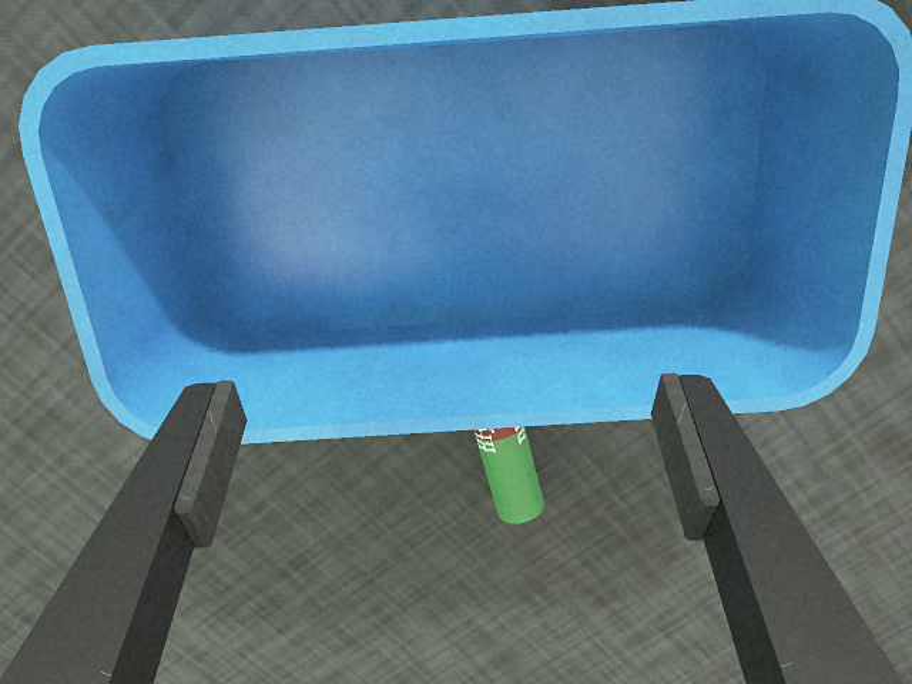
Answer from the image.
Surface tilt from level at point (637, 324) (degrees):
90
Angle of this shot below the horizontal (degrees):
67
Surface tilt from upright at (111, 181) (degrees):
0
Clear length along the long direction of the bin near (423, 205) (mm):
147
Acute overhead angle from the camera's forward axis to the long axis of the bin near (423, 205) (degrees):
87
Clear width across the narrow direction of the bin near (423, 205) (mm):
70
